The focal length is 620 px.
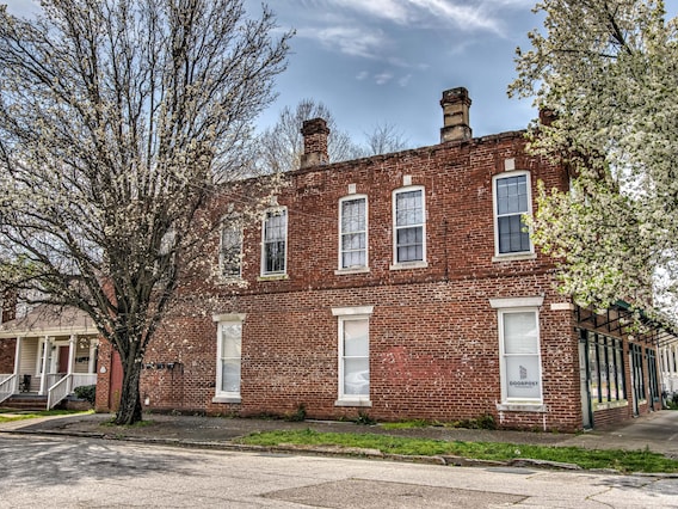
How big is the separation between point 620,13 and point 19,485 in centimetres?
1325

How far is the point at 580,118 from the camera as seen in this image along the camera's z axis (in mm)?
12292

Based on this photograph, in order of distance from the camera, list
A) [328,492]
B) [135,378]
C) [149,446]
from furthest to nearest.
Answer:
[135,378]
[149,446]
[328,492]

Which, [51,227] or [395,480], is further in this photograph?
[51,227]

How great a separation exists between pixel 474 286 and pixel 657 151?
6894 mm

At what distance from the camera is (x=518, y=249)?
636 inches

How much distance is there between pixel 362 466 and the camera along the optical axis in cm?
1053

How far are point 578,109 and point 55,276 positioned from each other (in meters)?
13.3

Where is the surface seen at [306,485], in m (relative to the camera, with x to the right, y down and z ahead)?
(-0.44, 3.08, 8.30)

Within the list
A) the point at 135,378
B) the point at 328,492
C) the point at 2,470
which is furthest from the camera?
the point at 135,378

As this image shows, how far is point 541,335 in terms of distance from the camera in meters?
15.4

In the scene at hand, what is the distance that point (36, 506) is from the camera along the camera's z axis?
685cm

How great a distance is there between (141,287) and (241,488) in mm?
10195

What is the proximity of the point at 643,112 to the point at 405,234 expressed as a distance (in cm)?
811

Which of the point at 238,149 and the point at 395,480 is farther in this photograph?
the point at 238,149

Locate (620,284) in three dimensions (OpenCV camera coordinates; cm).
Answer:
(517, 56, 1146)

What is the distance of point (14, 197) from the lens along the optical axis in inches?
584

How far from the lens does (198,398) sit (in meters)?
20.0

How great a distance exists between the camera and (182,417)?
19403 millimetres

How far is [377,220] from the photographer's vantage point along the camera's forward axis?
18223mm

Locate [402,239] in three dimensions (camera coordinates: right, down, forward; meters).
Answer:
(1.83, -0.43, 17.84)

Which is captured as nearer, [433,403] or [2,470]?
[2,470]

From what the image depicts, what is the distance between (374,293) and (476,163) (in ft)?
15.1
